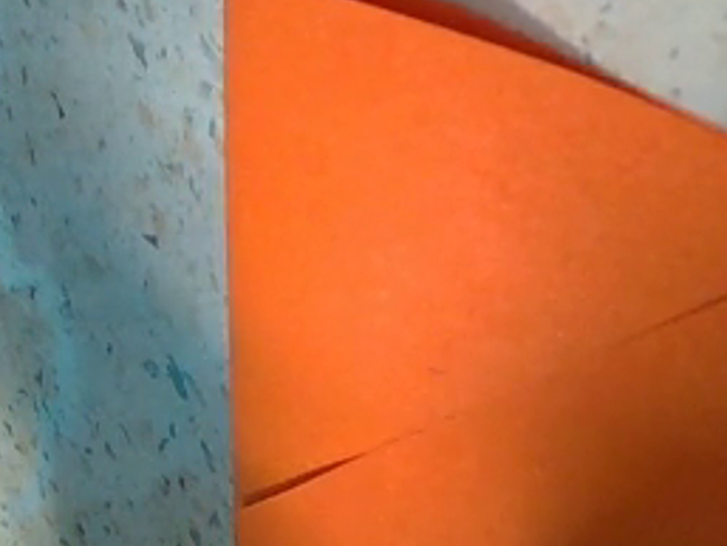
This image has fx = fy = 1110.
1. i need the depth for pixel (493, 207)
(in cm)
7.4 cm
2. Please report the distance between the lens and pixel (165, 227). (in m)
0.121 m
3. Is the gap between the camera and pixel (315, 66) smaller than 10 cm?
yes
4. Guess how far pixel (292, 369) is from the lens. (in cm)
9.7 cm
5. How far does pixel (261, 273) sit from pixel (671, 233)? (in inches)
1.7 in
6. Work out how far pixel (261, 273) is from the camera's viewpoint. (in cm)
9.7 cm
